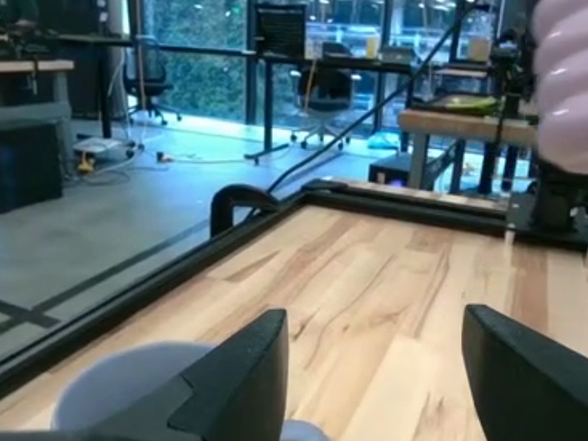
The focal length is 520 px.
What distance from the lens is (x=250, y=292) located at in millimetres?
538

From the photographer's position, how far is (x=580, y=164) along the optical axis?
11.62 inches

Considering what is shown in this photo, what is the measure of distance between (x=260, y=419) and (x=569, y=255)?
0.69 metres

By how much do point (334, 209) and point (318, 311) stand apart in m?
0.33

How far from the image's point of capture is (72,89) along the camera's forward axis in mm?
3868

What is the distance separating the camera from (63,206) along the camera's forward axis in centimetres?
319.8

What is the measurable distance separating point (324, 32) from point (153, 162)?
65.89 inches

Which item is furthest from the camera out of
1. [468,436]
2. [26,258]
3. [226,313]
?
[26,258]

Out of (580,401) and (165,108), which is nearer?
(580,401)

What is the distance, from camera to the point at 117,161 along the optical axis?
13.440 feet

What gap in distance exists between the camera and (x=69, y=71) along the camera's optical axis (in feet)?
11.37

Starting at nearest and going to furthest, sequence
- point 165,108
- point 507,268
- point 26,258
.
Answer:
point 507,268
point 26,258
point 165,108

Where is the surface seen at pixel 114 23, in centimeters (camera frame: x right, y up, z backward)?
(-129.0, 142.3, -387.5)

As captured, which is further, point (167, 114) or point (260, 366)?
point (167, 114)

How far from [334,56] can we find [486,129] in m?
2.00

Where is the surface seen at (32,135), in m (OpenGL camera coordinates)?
(-1.490, 0.484, -3.074)

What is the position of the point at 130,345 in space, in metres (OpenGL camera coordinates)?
(-0.136, -0.105, -0.438)

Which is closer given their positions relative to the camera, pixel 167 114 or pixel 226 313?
pixel 226 313

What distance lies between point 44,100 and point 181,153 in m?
1.25

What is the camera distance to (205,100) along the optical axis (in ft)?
17.09

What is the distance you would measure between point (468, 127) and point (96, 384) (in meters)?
1.80

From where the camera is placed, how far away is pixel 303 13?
3.54m

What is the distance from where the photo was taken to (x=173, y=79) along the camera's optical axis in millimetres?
5262
